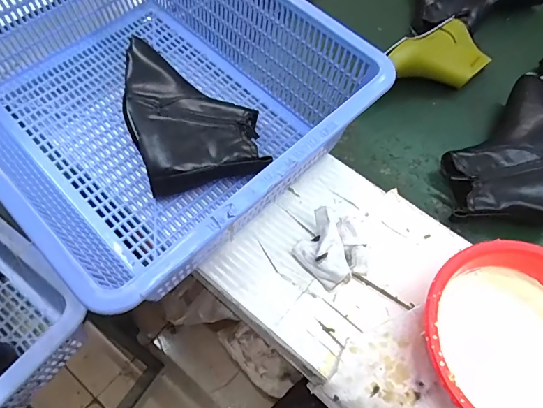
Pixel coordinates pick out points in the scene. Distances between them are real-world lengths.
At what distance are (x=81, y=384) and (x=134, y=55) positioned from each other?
929mm

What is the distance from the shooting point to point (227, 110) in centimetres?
51.6

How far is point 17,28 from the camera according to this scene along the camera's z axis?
56.1 centimetres

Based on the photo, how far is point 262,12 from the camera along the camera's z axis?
1.658ft

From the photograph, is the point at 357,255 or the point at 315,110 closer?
the point at 357,255

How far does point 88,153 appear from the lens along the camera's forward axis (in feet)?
1.762

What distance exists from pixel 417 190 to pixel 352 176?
0.109 m

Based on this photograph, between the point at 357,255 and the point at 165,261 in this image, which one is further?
the point at 357,255

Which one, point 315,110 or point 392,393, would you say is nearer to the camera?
point 392,393

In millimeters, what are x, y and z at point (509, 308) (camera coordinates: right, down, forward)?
(255, 112, 434)

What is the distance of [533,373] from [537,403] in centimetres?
3.3

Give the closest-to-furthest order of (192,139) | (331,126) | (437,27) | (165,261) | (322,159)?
(165,261) < (331,126) < (192,139) < (322,159) < (437,27)

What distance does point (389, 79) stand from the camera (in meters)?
0.414

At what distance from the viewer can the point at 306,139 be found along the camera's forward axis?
37.2 cm

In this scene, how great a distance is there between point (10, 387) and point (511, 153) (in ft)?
2.098

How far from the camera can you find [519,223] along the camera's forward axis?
54.2 centimetres

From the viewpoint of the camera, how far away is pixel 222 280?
46.7 cm

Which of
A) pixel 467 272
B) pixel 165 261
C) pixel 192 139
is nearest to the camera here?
pixel 165 261

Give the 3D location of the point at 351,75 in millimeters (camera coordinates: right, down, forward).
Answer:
(90, -144, 455)

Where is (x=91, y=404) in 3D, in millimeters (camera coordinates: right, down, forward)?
(-471, 525, 1058)

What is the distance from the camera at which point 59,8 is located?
58.5cm

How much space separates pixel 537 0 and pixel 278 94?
56.7 cm

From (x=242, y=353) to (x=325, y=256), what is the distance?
1.635 ft
